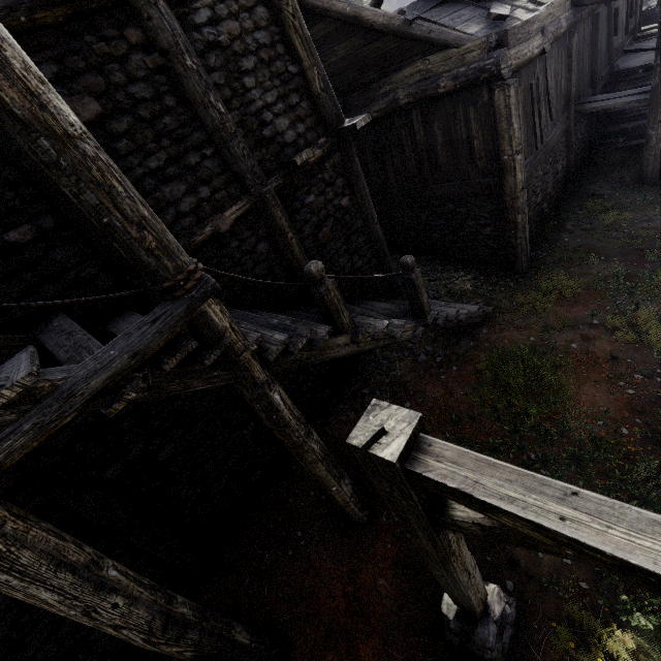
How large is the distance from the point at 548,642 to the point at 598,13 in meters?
16.2

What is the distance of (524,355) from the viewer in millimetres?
7289

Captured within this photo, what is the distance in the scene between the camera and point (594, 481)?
17.0ft

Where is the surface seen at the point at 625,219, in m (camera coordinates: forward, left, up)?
(9.46, -8.44, 3.18)

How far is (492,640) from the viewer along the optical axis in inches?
138

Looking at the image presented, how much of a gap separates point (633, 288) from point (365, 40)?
8.86 m

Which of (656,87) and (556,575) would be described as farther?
(656,87)

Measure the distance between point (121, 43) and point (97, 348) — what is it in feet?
13.1

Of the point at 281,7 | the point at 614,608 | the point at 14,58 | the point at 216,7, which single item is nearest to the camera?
the point at 14,58

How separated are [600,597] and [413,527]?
4120 millimetres

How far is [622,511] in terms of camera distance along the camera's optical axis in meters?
1.17

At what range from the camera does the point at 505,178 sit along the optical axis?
26.4 feet

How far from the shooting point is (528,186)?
29.7ft

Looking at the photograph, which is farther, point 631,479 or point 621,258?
point 621,258

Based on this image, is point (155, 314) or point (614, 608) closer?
point (155, 314)

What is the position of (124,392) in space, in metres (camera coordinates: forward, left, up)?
(2.83, 1.77, -0.54)

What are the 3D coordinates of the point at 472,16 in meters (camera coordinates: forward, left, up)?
(7.70, -3.31, 7.32)

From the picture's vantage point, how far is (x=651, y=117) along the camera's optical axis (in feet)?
31.0

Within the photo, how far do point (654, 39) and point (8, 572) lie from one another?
24187 mm

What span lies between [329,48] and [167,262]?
9.45 metres

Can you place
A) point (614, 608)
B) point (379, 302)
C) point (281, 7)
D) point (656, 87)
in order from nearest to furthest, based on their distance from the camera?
point (614, 608) → point (281, 7) → point (379, 302) → point (656, 87)

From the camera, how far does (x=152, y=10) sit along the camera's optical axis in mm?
4285

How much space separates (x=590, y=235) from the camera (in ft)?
31.3
